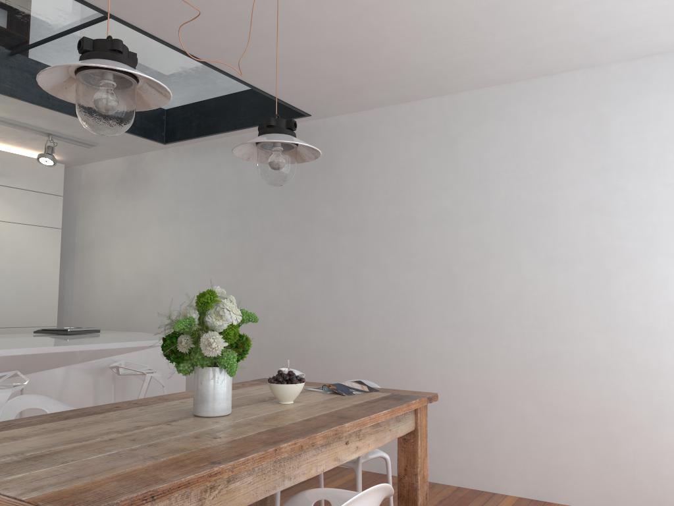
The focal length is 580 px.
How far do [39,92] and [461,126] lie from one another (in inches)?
115

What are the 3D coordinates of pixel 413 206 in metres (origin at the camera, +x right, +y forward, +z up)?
(0.51, 3.93, 0.31)

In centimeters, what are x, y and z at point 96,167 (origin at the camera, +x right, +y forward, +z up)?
(-236, 573, 84)

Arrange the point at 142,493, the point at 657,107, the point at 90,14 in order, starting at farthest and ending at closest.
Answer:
the point at 90,14
the point at 657,107
the point at 142,493

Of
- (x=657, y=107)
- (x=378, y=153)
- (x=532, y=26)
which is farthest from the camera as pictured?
(x=378, y=153)

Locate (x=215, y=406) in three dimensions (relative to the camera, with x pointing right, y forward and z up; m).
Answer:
(-0.41, 1.98, -0.52)

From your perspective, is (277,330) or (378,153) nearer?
(378,153)

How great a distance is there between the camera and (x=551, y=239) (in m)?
3.45

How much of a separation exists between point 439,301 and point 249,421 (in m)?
2.11

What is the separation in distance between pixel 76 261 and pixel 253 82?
10.3ft

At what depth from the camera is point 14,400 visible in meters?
2.53

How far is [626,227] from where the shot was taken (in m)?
3.25

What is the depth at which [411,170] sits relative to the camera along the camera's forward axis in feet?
13.0

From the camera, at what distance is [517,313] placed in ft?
11.5

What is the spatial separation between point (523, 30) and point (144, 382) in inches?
112

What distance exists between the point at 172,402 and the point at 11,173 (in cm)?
385

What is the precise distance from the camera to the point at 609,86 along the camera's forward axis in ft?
11.0

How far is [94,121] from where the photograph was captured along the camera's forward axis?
5.45 feet

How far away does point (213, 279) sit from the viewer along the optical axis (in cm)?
481

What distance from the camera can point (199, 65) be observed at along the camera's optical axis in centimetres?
415

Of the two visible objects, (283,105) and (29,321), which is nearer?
(283,105)

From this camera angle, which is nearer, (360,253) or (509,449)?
(509,449)

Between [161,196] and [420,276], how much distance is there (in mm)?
2596
